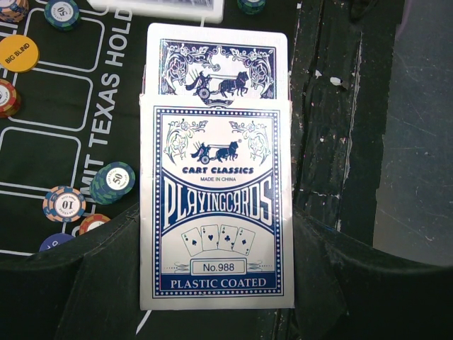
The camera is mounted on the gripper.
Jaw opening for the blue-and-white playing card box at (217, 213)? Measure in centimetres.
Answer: 6.2cm
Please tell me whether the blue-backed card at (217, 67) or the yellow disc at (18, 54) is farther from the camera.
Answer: the yellow disc
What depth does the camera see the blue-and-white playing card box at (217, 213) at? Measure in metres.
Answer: 0.113m
